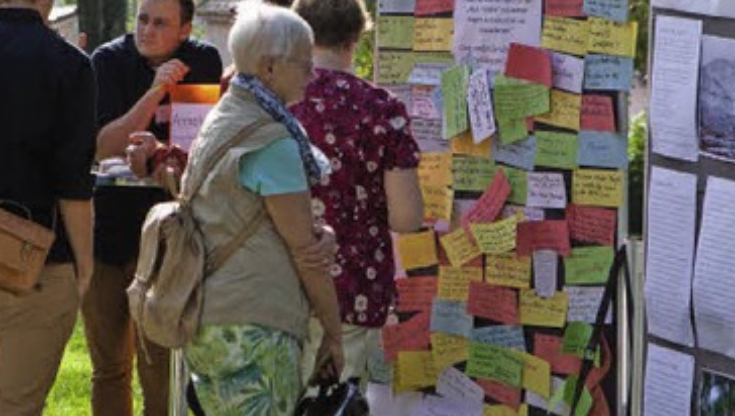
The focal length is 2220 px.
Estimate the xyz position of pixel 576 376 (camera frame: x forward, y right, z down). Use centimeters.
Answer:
(674, 63, 51)

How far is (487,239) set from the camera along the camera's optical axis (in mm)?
6955

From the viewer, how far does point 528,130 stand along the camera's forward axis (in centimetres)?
684

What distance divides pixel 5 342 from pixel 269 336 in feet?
3.58

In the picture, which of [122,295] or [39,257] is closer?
[39,257]

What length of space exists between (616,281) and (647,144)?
48cm

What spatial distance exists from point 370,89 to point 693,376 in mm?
1283

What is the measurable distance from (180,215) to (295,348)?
46cm

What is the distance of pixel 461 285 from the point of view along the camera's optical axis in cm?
706

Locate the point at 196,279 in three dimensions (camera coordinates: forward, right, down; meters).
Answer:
(5.58, -0.43, 0.18)

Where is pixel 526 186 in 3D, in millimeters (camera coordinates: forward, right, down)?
(6847, 489, -65)

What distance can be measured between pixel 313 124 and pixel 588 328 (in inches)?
42.6

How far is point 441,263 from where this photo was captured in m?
7.13

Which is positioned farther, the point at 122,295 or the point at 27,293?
the point at 122,295

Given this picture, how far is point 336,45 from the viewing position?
6.52m

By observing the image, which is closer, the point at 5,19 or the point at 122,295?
the point at 5,19

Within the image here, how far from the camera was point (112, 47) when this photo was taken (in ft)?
25.5

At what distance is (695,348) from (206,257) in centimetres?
138

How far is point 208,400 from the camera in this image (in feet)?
18.7

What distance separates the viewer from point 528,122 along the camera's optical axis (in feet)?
22.4

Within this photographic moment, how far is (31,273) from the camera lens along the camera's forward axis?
20.6ft

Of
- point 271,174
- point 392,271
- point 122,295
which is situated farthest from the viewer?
point 122,295

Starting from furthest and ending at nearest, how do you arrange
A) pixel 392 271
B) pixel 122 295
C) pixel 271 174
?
pixel 122 295
pixel 392 271
pixel 271 174
